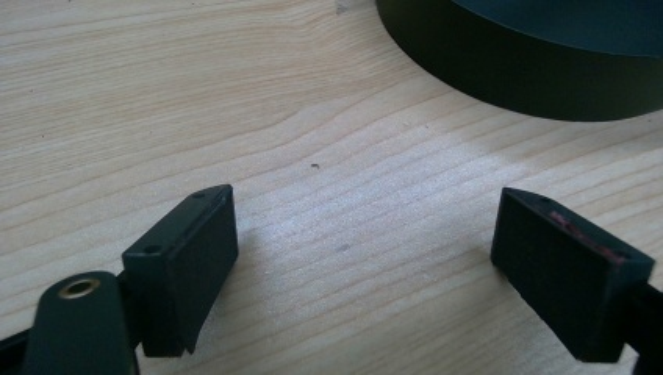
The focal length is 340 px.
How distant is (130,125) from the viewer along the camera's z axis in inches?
5.08

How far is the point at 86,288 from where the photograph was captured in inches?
2.35

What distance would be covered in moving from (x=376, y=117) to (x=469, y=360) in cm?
8.8

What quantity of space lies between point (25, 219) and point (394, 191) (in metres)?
0.12

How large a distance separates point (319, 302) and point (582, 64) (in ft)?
0.38

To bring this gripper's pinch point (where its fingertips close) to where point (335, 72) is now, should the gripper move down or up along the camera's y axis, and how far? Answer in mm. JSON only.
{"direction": "up", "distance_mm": 56}

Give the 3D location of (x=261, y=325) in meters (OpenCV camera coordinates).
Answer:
(-0.020, 0.040, 0.098)

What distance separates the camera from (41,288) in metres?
0.10

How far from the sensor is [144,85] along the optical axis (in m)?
0.14

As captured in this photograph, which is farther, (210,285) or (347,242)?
(347,242)

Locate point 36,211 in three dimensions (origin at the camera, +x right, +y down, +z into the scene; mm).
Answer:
(-99, 8, 112)

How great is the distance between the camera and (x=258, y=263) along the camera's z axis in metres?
0.11

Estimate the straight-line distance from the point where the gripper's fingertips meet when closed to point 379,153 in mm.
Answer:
24

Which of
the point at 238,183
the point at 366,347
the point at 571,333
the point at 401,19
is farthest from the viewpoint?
the point at 401,19

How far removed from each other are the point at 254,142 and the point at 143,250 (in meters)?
0.07

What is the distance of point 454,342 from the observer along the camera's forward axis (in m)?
0.10

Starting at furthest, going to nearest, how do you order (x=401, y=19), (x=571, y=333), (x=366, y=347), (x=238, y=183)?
(x=401, y=19) → (x=238, y=183) → (x=366, y=347) → (x=571, y=333)

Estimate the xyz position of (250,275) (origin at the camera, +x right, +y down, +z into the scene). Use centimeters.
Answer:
(-2.5, 2.7, 10.5)

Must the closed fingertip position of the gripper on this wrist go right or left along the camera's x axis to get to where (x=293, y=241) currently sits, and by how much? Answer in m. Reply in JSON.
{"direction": "left", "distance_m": 0.022}

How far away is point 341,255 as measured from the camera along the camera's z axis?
0.11 m

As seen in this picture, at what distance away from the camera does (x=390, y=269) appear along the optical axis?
10.7 cm

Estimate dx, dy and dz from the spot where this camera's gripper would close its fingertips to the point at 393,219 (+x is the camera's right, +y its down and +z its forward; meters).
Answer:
(0.011, 0.003, 0.001)

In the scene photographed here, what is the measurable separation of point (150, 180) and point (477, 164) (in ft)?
0.38

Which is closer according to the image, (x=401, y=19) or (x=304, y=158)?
(x=304, y=158)

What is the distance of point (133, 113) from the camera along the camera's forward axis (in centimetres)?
13.2

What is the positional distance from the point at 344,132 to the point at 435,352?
8.0cm

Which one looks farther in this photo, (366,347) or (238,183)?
(238,183)
